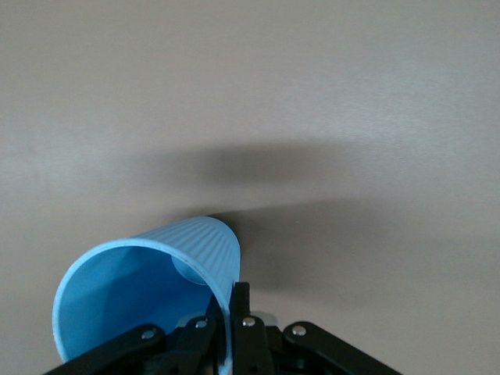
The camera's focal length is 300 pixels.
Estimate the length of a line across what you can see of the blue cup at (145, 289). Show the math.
True size ≈ 8.1 cm
Endpoints: (60, 283), (230, 296)
Apparent size = √((230 − 60)² + (296 − 283)²) = 170 px
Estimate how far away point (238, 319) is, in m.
0.119
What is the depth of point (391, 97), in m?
0.205
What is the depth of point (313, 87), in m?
0.214
